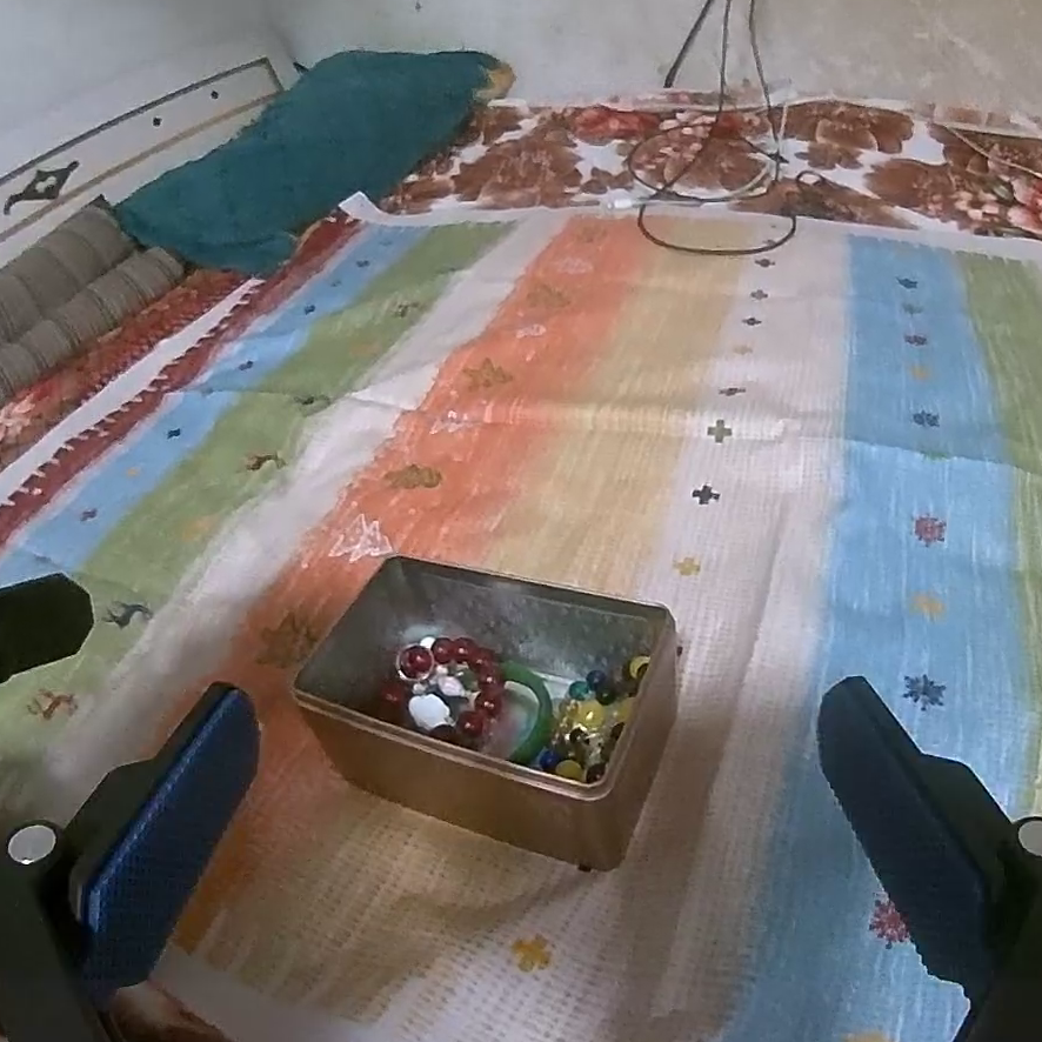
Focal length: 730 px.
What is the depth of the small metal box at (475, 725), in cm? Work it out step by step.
Actual size: about 10.8 cm
Endpoints: (446, 820), (521, 579)
Size in pixels = sqrt((521 - 446)^2 + (820 - 579)^2) = 252 px
Distance from the camera = focal length * actual size / size in pixels = 730 * 10.8 / 252 = 31.3 cm
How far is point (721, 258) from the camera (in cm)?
66.7
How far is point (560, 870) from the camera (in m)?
0.262
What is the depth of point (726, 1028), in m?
0.194
